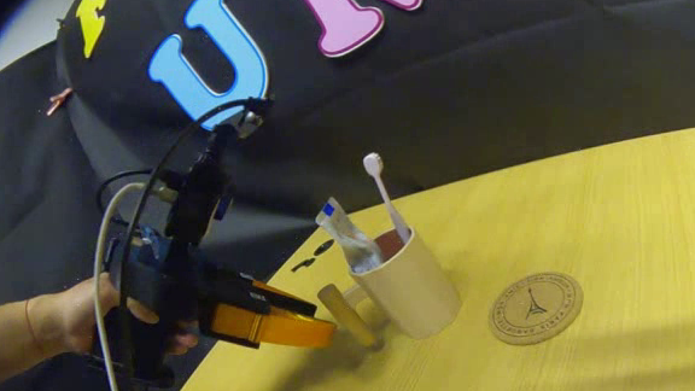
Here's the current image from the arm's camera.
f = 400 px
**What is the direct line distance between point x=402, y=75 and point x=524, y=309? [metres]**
The actual distance between point x=402, y=75 and point x=524, y=309 is close to 0.427 m.

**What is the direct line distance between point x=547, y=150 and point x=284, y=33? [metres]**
The actual distance between point x=547, y=150 and point x=284, y=33 is close to 0.486 m.

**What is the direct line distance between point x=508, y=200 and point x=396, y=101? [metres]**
The actual distance between point x=508, y=200 and point x=396, y=101 is close to 0.254 m.

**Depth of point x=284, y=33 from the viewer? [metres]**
From where the picture was taken, point x=284, y=33 is about 0.603 m away.

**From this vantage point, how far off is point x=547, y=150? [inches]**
Point x=547, y=150 sits 21.2 in from the camera.

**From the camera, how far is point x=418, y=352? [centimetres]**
Point x=418, y=352 is at a depth of 35.2 cm.

